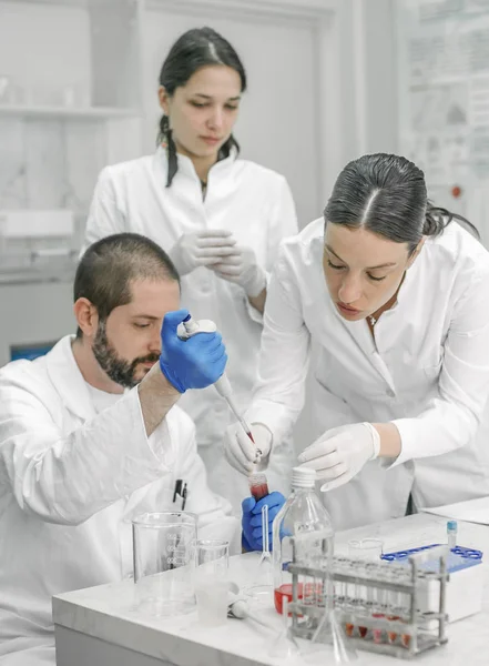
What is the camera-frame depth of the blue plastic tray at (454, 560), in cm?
146.8
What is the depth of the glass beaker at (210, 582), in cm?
137.3
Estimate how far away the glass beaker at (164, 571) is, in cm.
147.2
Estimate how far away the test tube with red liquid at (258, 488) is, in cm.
182.3
